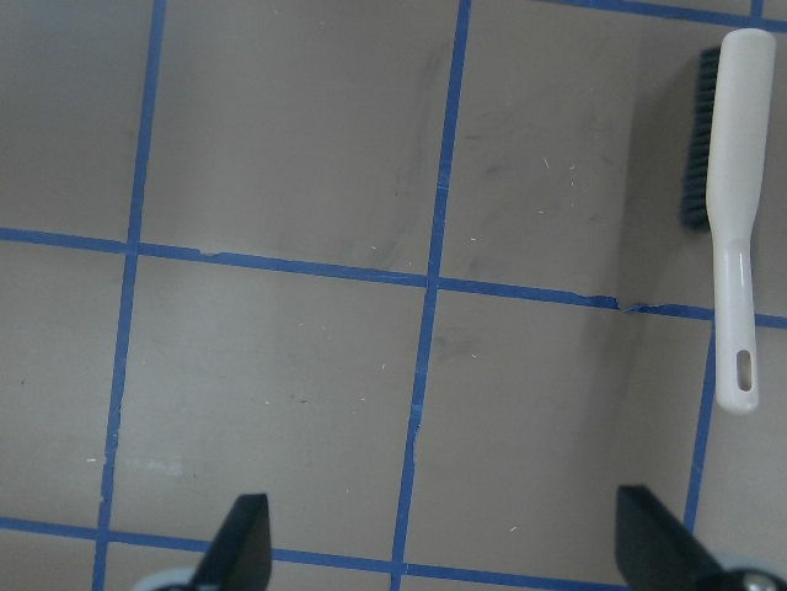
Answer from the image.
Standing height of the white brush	8.9 centimeters.
